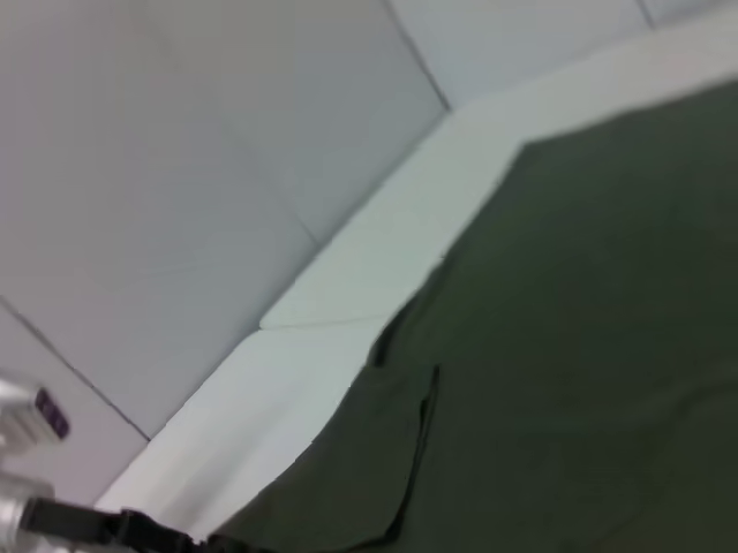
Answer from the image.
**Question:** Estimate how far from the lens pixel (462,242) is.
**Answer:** 80.4 centimetres

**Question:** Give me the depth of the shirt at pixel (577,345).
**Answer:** 52.5 centimetres

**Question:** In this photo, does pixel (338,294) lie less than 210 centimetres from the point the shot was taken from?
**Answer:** yes

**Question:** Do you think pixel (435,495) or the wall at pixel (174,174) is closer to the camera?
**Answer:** pixel (435,495)

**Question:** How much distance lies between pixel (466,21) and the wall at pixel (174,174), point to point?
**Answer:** 57.1 centimetres

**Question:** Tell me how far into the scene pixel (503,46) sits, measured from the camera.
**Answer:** 120.2 centimetres

